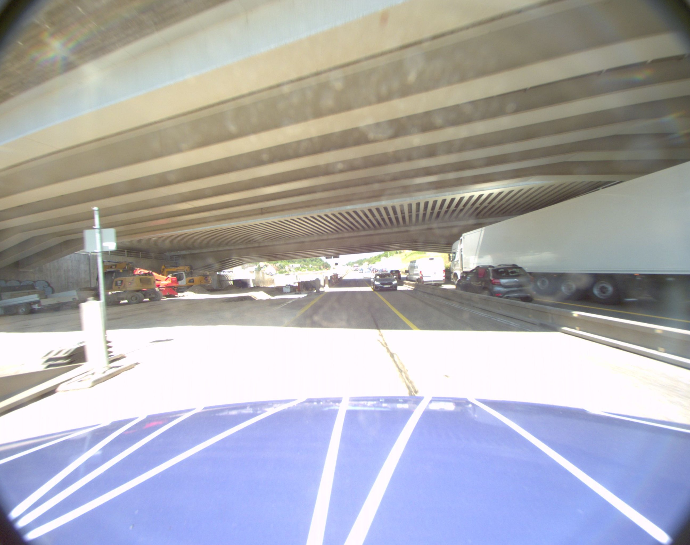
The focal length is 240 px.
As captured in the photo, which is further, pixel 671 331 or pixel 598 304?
pixel 598 304

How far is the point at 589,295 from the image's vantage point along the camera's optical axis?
8.94 metres

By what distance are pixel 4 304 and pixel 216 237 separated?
16573 mm

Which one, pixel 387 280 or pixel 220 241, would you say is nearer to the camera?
pixel 387 280

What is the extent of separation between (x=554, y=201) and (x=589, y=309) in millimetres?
18637

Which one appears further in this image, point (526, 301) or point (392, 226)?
point (392, 226)

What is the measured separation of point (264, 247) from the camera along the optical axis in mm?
40047

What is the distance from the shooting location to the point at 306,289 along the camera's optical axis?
33280 millimetres

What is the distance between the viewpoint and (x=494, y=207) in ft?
77.6

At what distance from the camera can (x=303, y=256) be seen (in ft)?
149

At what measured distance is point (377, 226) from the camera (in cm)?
2837

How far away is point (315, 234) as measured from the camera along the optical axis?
104ft

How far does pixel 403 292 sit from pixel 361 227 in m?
14.3

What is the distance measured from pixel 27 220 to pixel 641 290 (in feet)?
86.1

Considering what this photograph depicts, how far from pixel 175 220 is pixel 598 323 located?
64.4ft

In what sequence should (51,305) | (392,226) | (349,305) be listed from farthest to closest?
(392,226), (51,305), (349,305)

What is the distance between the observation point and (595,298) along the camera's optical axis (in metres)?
8.69

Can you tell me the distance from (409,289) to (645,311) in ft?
42.3

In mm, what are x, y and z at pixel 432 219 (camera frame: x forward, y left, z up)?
(26727, -9494, 6111)

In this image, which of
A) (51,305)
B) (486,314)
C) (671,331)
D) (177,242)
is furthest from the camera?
(177,242)

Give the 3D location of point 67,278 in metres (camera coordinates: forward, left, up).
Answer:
(25.55, 29.41, -0.34)

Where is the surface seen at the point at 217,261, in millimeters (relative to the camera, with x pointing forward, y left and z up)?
(42504, 22663, 2407)

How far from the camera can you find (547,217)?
1049 cm
